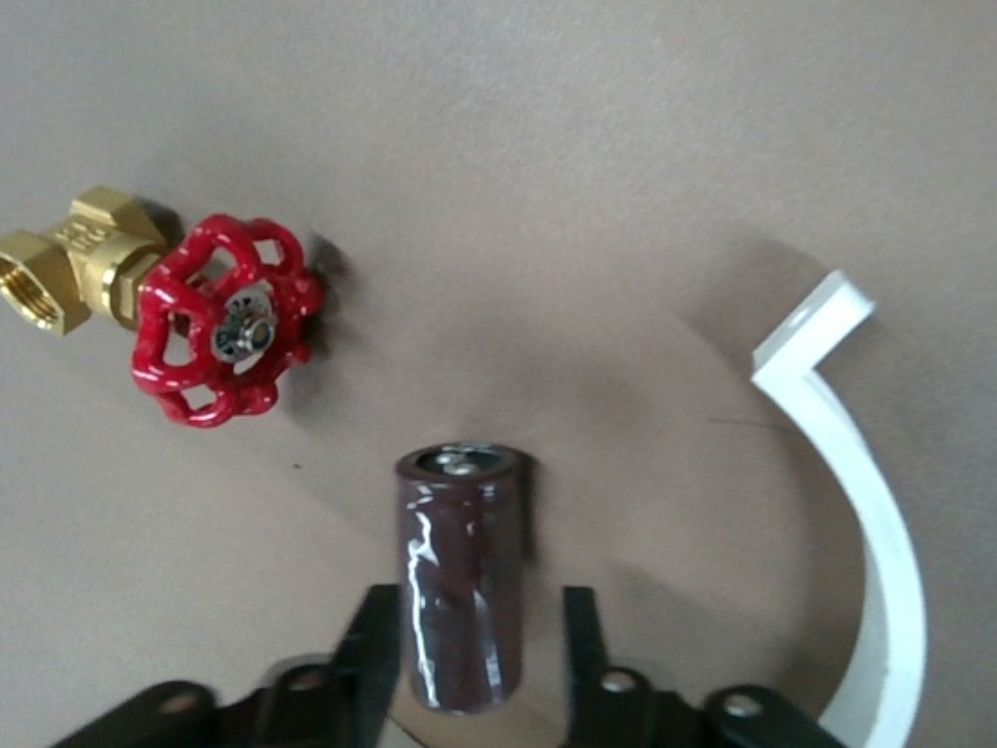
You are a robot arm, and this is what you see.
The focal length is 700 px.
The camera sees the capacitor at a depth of 161 millimetres.
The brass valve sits 148 millimetres from the camera.
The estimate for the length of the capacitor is 65 millimetres.
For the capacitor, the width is 30 millimetres.
